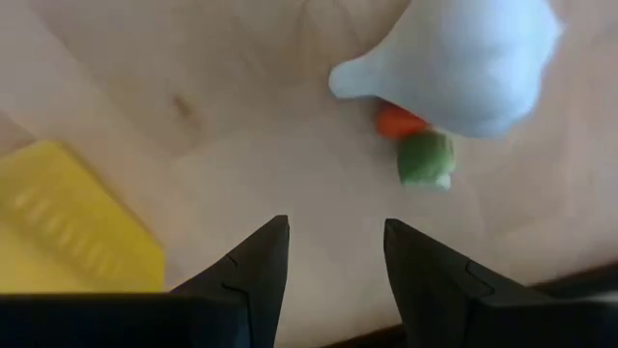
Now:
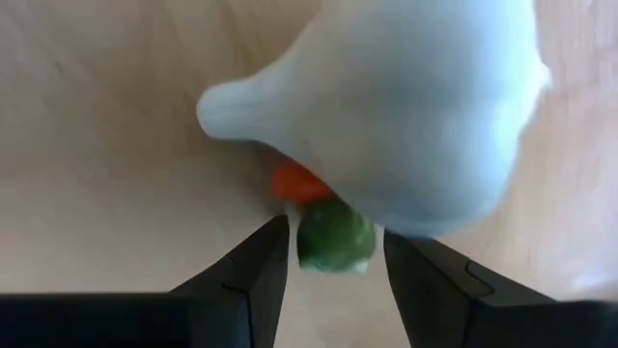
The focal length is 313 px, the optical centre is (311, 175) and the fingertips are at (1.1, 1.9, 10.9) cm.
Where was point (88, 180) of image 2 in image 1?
[258, 136]
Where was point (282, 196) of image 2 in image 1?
[385, 133]
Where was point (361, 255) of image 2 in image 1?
[444, 171]
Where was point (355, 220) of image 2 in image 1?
[440, 145]
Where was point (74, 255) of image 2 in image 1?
[246, 190]
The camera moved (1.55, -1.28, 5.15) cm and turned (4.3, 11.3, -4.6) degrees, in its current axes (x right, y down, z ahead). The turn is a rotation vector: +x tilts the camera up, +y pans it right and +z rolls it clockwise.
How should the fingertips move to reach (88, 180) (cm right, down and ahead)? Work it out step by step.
Match in image 1: (258, 136)
Lens distortion: small
With the camera's turn undone = (258, 136) rotated by (-4.3, -11.3, 4.6) degrees = (195, 151)
Parallax in x = 195 − 88 = 107 px
Pixels from centre = 195 − 311 = -116 px
Depth = (focal length × move right − pixels from centre × move ahead) / parallax = (313 × 1.55 − (-116) × 5.15) / 107 = (485.15 − (-597.4)) / 107 = 1082.55 / 107 = 10.1 cm
Right of the camera = (x − centre x) × depth / focal length = (88 − 311) × 10.1 / 313 = -7.2 cm
Down from the camera = (y − centre y) × depth / focal length = (180 − 175) × 10.1 / 313 = 0.2 cm
Offset = (right, down, depth) − fingertips = (-7.2, 0.2, 10.1) − (1.1, 1.9, 10.9) = (-8.3, -1.7, -0.8) cm
If I closed now, would that point be between the fingertips? no
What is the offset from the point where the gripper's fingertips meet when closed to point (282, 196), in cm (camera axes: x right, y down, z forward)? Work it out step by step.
Match in image 1: (385, 133)
Lens distortion: small
With the camera's turn undone = (385, 133) rotated by (-4.3, -11.3, 4.6) degrees = (324, 161)
Parallax in x = 324 − 282 = 42 px
Pixels from centre = 324 − 311 = 13 px
Depth = (focal length × move right − pixels from centre × move ahead) / parallax = (313 × 1.55 − 13 × 5.15) / 42 = (485.15 − 66.95) / 42 = 418.2 / 42 = 10.0 cm
Right of the camera = (x − centre x) × depth / focal length = (282 − 311) × 10.0 / 313 = -0.9 cm
Down from the camera = (y − centre y) × depth / focal length = (196 − 175) × 10.0 / 313 = 0.7 cm
Offset = (right, down, depth) − fingertips = (-0.9, 0.7, 10.0) − (1.1, 1.9, 10.9) = (-2.0, -1.2, -0.9) cm
If I closed now, would that point be between the fingertips? maybe
